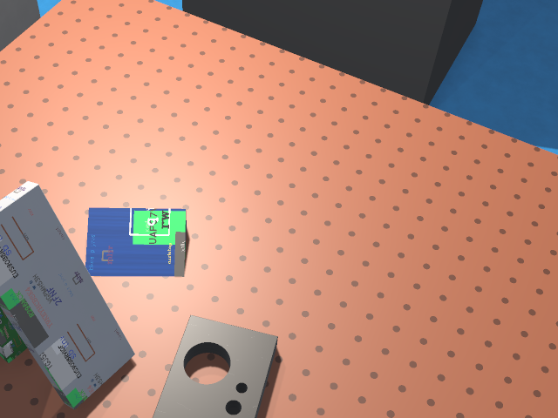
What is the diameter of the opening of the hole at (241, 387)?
About 1.2 cm.
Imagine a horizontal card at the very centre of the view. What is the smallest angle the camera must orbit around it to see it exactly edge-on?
About 51°.
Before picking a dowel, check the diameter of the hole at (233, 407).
About 1.6 cm.
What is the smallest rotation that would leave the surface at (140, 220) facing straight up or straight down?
About 24°.
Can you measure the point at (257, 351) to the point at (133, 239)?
About 20.8 cm.
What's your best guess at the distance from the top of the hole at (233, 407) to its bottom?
About 1.7 cm.
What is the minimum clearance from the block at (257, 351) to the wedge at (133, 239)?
About 6.7 cm.
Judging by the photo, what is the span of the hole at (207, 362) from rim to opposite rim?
About 4.9 cm.
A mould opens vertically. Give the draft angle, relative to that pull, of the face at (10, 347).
About 0°.
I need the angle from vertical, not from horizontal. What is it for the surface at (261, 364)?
About 90°.
